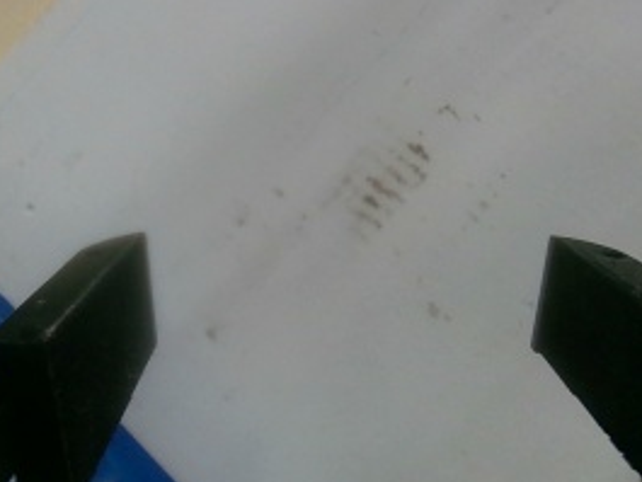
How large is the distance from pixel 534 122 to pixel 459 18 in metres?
0.09

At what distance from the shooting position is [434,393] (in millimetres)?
334

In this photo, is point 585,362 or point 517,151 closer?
point 585,362

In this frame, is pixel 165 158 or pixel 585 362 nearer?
pixel 585 362

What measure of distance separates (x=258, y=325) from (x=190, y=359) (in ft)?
0.16

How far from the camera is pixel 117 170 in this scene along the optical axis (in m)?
0.35

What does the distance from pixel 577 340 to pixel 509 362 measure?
259 millimetres

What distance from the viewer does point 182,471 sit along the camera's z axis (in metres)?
0.33

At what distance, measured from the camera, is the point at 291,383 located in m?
0.34

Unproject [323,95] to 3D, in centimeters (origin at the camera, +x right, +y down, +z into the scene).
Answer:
(0.1, -9.7, 35.3)

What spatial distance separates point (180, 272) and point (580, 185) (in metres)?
0.26

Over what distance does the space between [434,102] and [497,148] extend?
0.05 m

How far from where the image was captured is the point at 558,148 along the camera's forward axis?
1.130 feet

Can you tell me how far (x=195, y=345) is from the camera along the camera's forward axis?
0.34 meters

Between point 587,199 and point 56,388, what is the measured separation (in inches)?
13.55

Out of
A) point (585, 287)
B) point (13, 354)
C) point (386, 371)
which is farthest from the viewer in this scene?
point (386, 371)

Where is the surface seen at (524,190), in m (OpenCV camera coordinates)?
(0.129, -0.032, 0.343)

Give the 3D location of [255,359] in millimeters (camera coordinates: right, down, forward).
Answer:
(-43, 77, 339)

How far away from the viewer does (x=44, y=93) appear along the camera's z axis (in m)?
0.36

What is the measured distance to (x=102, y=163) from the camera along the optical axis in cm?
35.4

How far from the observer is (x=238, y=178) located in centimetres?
35.0

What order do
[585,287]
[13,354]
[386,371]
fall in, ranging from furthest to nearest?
[386,371] → [585,287] → [13,354]
